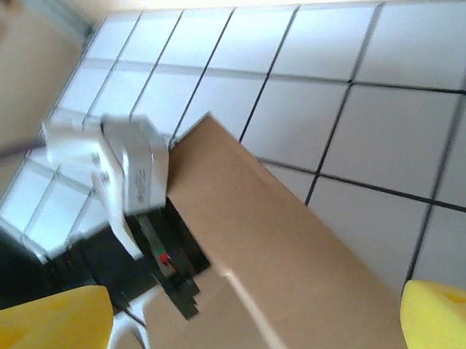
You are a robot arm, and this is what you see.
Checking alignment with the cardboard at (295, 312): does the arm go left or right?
It's right for the cardboard at (295, 312).

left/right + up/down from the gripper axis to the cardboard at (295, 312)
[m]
Move the gripper 0.019 m right and 0.047 m down.

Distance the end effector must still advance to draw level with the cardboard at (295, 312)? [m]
The cardboard at (295, 312): 0.039 m.

